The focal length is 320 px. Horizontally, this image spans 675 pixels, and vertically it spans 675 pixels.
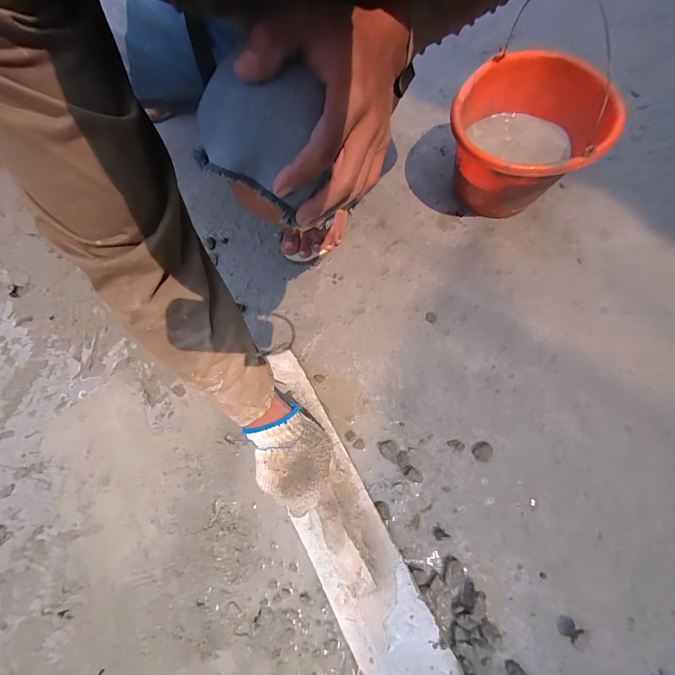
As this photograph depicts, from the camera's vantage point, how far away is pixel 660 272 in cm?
58.4

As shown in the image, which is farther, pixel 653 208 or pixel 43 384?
pixel 653 208

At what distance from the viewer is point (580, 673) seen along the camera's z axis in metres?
0.425

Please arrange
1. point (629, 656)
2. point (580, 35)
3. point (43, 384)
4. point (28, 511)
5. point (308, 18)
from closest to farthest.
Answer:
point (308, 18) < point (629, 656) < point (28, 511) < point (43, 384) < point (580, 35)

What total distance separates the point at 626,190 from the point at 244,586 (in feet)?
3.231

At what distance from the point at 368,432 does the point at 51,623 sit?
52.6cm

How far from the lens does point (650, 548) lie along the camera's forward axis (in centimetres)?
46.7

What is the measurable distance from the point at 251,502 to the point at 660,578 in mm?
596

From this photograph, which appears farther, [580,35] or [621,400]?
[580,35]

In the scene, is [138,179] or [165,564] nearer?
[138,179]

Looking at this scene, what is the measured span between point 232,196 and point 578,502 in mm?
816

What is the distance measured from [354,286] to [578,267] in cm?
41.1

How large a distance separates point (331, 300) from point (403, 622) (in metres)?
0.481

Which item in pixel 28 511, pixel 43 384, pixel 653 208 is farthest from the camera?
pixel 653 208

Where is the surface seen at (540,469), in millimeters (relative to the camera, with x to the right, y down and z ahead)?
(311, 202, 495)

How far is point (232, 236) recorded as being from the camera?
25.30 inches

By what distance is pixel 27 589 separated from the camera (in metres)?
0.473

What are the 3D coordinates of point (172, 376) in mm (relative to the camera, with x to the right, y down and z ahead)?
(-287, 67, 561)

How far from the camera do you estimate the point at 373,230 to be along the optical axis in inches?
24.92

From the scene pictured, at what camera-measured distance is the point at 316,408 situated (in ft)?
1.685

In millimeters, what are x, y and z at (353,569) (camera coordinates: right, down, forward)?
(21, 305, 426)

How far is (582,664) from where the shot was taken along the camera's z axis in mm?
427

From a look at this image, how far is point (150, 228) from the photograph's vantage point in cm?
27.0
